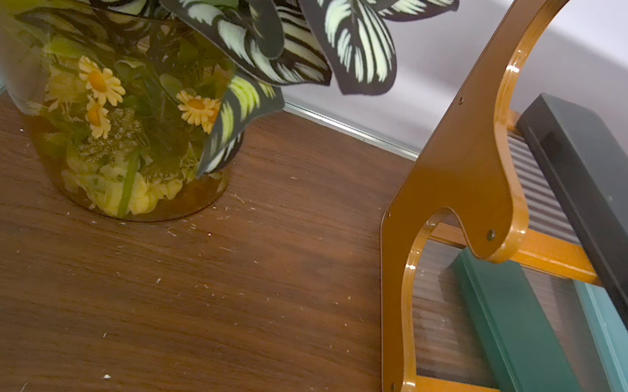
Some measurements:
1. Estimate, in the real 3D scene, the distance from point [175, 293] to point [183, 59].
[a] 331 millimeters
[b] 157 millimeters
[c] 75 millimeters
b
2. Estimate, in the real 3D scene, the distance from point [565, 362] to point [302, 288].
[a] 472 millimeters
[b] 903 millimeters
[c] 247 millimeters
[d] 129 millimeters
c
3. Estimate, in the real 3D scene, the distance from point [59, 54] to point [505, 63].
[a] 616 millimeters
[b] 258 millimeters
[c] 951 millimeters
[d] 398 millimeters
b
4. Who is nearer to the camera, point [183, 59] or point [302, 288]?
[a] point [302, 288]
[b] point [183, 59]
b
5. depth of point [59, 54] relative to point [245, 42], how much more
[a] 83 millimeters
[b] 42 millimeters
a
